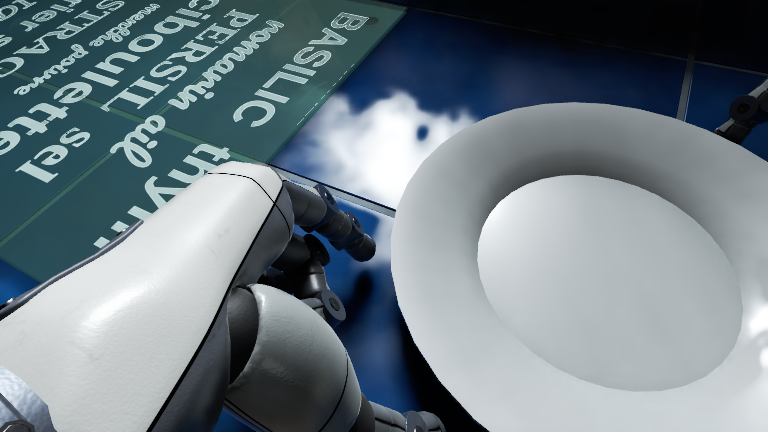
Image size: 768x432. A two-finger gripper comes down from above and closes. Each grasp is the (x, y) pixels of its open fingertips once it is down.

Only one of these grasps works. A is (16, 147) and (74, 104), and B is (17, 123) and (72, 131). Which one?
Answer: B

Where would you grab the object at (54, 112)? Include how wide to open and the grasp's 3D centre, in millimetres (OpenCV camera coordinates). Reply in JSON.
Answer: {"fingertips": [[31, 116], [71, 128]], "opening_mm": 45, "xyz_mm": [-250, -70, 323]}

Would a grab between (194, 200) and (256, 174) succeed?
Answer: No

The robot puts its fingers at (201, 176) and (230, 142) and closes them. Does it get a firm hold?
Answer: Yes

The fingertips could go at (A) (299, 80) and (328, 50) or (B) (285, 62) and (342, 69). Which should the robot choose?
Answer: B

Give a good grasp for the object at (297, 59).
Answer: [[286, 58], [343, 72]]

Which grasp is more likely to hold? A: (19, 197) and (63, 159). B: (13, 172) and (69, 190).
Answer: B

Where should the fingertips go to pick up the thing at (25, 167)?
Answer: [[6, 171], [81, 188]]

